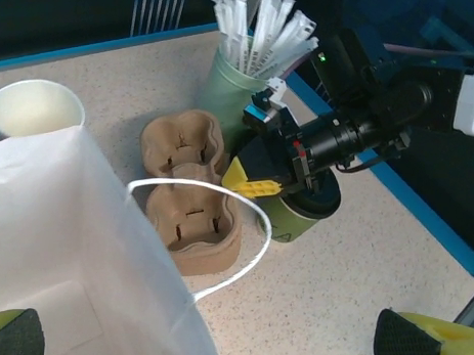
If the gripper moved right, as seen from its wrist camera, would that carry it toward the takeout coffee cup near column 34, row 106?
No.
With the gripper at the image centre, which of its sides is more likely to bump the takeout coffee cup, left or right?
Left.
